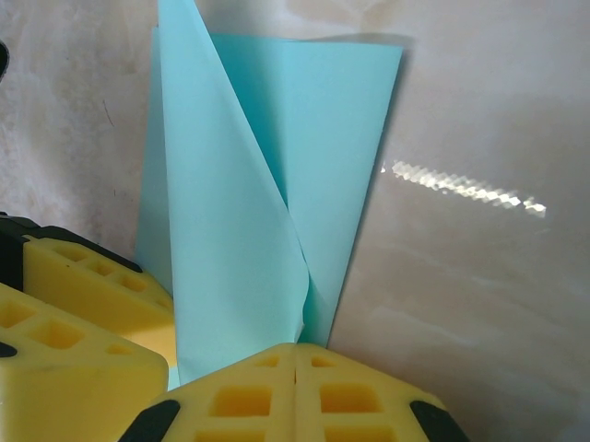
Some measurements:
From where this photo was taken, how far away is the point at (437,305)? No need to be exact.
7 cm
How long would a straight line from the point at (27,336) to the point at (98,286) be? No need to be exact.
3 cm
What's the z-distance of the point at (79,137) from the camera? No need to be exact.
17 cm
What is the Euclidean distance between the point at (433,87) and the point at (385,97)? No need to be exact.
1 cm
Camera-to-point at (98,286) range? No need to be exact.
11 cm
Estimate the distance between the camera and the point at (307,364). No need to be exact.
8 cm
